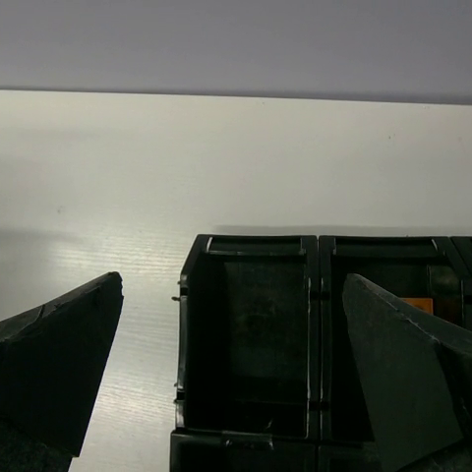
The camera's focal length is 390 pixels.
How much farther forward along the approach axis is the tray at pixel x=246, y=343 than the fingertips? 88 millimetres along the approach axis.
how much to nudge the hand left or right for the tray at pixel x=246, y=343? Roughly 6 millimetres right for the tray at pixel x=246, y=343.
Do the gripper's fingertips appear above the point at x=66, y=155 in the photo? No.
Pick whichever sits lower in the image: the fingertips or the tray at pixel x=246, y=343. The tray at pixel x=246, y=343 is lower in the image.
